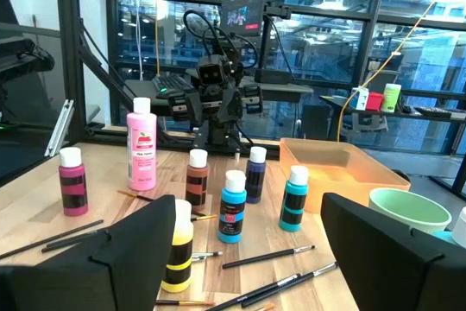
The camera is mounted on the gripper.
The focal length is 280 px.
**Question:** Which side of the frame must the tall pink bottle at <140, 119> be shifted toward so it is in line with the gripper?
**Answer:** right

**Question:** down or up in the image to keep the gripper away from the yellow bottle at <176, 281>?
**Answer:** up

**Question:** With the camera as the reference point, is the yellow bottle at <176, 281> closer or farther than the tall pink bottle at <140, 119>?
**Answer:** closer

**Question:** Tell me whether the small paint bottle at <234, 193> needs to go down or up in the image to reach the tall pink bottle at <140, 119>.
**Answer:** up

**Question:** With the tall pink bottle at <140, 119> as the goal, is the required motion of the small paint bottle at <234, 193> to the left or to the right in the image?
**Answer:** left

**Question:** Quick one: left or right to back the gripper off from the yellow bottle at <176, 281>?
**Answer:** right

